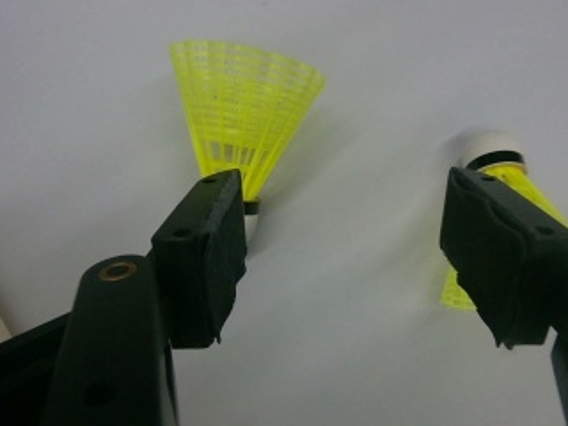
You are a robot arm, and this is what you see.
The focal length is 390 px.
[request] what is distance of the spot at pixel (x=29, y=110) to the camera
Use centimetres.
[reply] about 20.0 cm
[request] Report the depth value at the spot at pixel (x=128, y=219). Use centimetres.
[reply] about 19.0 cm
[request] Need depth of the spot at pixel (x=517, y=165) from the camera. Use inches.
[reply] about 6.2 in
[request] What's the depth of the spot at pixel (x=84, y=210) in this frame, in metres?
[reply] about 0.192 m
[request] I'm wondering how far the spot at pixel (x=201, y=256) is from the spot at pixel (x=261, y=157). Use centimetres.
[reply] about 8.5 cm
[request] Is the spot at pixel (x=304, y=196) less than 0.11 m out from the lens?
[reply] no
